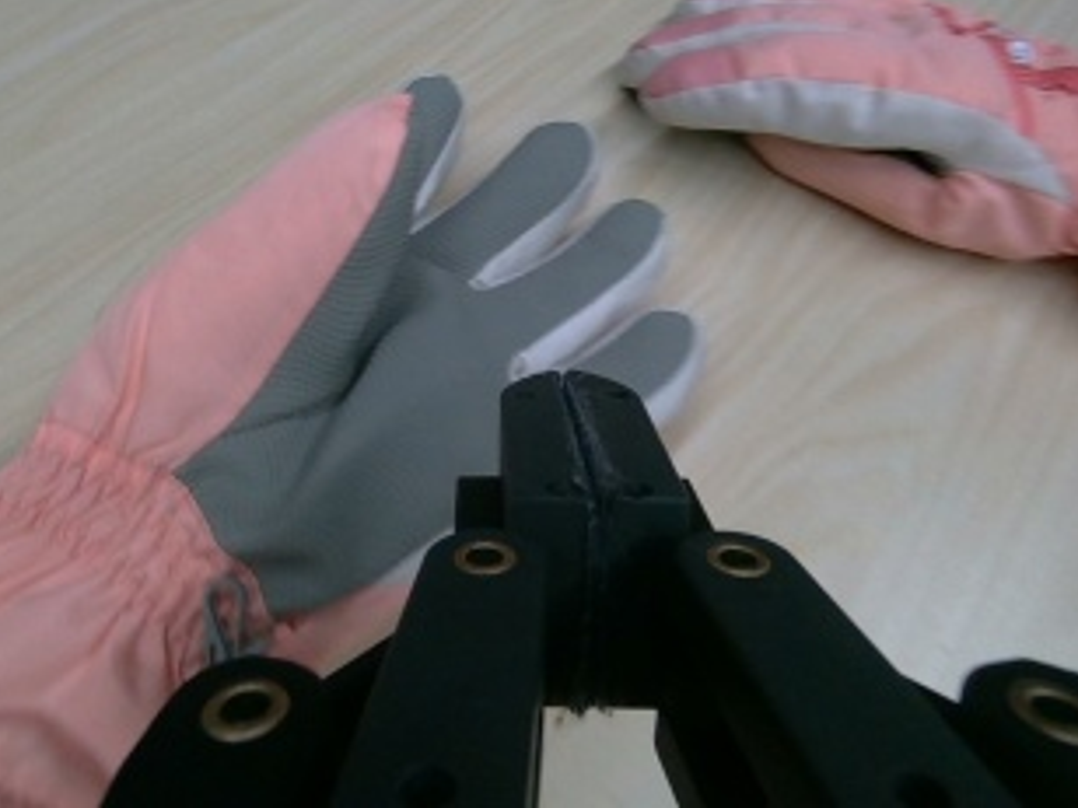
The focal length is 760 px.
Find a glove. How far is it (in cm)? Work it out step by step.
Location: (267, 424)
Edges: (112, 304), (360, 634)
Span in the image = √((360 − 112)² + (634 − 304)²) = 413 px
Actual span ≈ 8.7 cm
Depth = focal length × actual span ÷ span in the image = 760 × 8.7 ÷ 413 = 16.0 cm
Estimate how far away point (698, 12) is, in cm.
25.2
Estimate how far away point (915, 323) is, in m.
0.232
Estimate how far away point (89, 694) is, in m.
0.128
